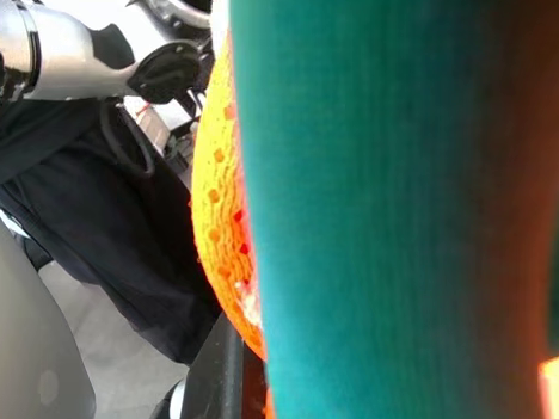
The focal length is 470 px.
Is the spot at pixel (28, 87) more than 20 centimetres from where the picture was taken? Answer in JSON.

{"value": true}

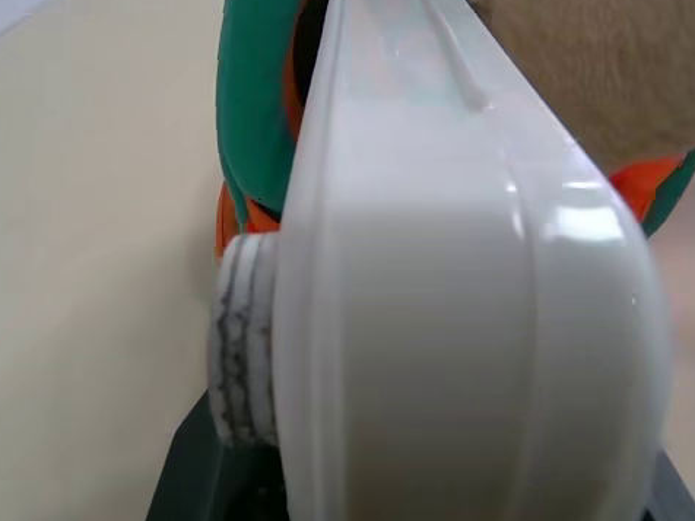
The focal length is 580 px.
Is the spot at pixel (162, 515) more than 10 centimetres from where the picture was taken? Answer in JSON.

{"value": false}

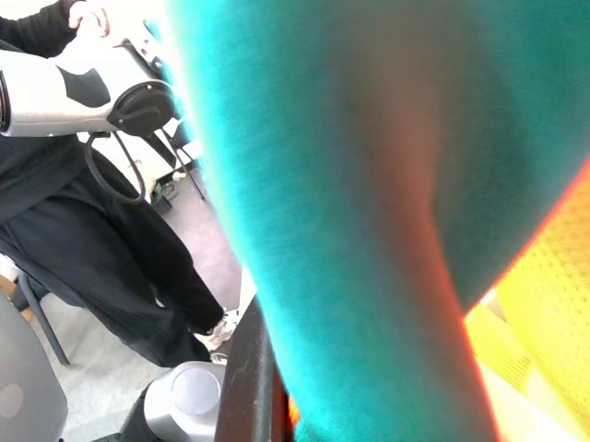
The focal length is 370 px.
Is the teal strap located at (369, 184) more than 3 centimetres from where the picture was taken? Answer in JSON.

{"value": true}

